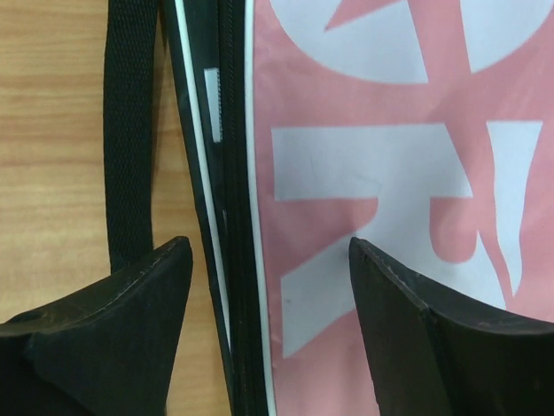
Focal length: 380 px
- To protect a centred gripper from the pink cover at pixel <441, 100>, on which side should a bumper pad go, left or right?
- right
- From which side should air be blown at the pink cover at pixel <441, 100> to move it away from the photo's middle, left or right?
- left
